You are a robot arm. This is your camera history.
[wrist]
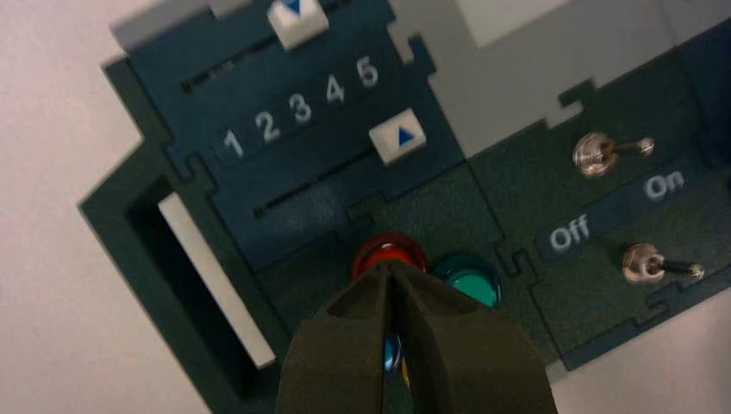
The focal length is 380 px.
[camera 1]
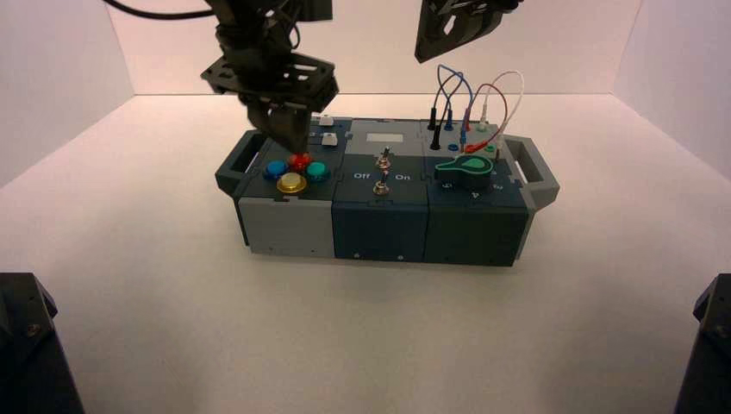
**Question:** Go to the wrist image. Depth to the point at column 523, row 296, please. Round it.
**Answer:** About 0.16 m.

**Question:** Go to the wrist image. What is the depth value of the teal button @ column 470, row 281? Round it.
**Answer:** About 0.15 m.

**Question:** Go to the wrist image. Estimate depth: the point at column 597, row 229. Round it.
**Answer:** About 0.16 m.

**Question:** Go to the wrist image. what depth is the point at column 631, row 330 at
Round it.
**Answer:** About 0.17 m.

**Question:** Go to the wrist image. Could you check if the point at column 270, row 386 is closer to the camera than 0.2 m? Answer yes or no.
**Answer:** Yes.

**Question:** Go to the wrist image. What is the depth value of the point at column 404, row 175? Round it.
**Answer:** About 0.15 m.

